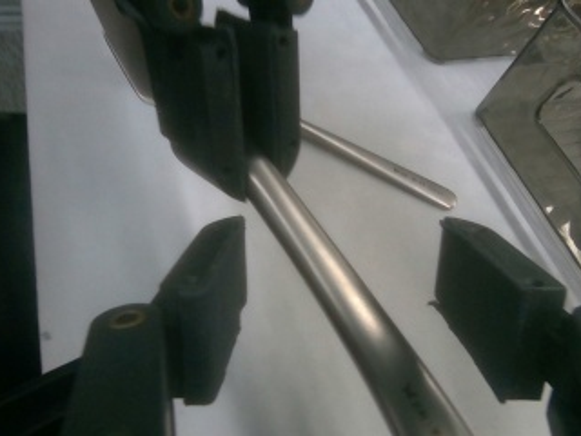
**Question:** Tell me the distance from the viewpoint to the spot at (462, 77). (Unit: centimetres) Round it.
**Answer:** 27 centimetres

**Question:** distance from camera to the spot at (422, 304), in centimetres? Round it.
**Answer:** 18 centimetres

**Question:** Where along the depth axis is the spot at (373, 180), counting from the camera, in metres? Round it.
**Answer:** 0.21 metres

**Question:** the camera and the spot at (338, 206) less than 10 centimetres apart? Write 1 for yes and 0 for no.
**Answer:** 0

